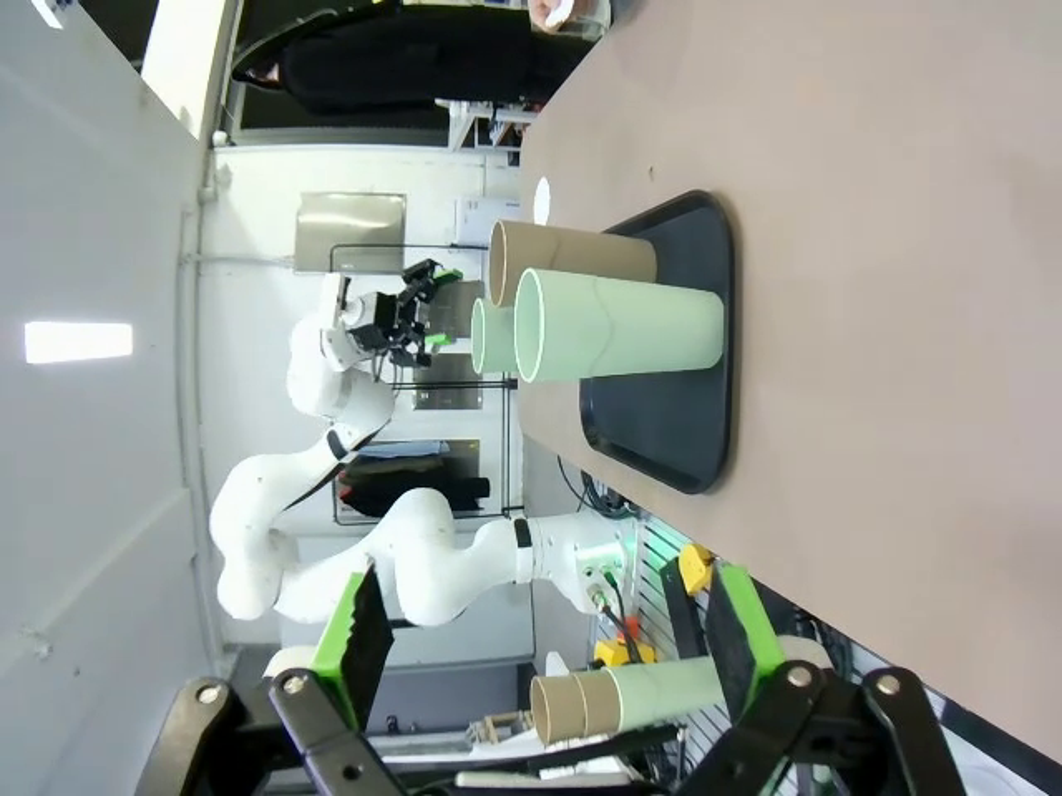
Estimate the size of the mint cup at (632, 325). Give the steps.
Physical span ≈ 17.0 cm
Endpoints: (515, 325), (724, 325)
Apparent span = 724 - 515 = 209 px
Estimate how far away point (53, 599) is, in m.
1.84
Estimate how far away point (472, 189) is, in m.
4.28
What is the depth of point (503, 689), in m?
4.70
